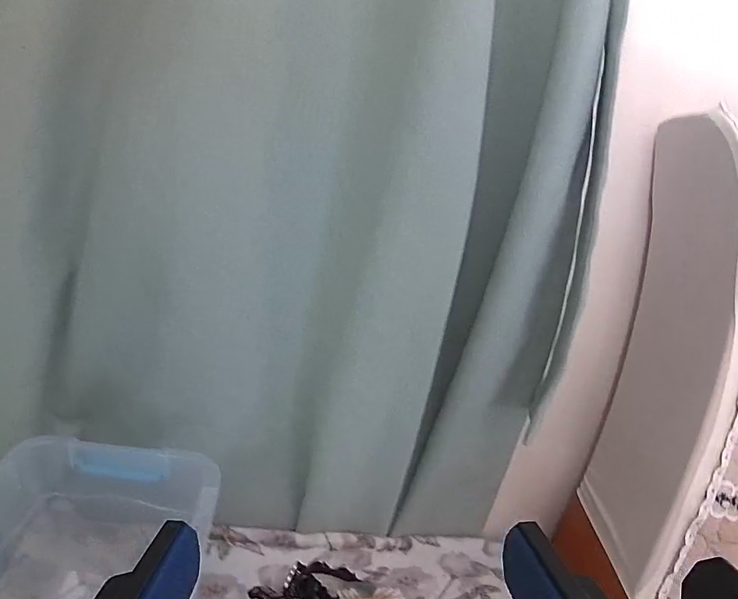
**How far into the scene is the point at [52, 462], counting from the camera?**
36.4 centimeters

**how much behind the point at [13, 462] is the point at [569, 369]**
16.6 centimeters

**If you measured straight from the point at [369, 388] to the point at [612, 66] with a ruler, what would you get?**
37.6 centimeters

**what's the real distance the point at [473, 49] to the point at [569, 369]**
34.1 centimeters

